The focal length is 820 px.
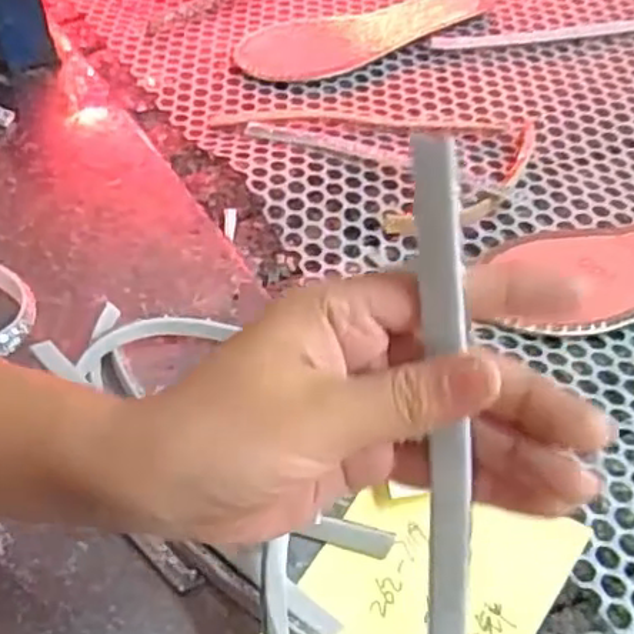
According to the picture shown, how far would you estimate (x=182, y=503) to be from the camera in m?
0.234

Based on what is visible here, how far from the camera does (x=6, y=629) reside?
1.100 ft

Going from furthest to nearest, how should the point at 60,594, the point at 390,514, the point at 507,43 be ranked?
the point at 507,43 > the point at 390,514 > the point at 60,594

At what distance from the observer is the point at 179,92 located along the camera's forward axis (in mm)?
684

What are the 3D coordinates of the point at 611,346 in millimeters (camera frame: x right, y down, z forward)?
(169, 19, 502)

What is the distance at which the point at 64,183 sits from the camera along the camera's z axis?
555mm

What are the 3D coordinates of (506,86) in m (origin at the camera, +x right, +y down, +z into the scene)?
(0.145, -0.177, 0.695)

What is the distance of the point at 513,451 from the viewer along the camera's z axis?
0.800 feet

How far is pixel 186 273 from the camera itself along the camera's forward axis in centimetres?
50.2

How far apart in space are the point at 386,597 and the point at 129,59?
20.87 inches

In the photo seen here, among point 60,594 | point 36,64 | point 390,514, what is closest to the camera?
point 60,594

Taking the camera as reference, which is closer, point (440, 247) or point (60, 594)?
point (440, 247)

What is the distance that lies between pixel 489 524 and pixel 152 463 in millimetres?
202

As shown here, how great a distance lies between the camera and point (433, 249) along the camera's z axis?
0.247 m

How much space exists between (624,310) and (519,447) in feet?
0.983

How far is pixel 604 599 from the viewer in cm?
39.0

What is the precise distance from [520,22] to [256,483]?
0.619m

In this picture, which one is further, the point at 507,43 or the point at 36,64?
the point at 507,43

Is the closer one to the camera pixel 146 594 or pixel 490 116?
pixel 146 594

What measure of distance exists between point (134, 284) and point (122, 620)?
214 mm

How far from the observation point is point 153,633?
13.39 inches

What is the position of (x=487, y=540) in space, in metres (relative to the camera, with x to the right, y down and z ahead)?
(0.077, 0.103, 0.377)
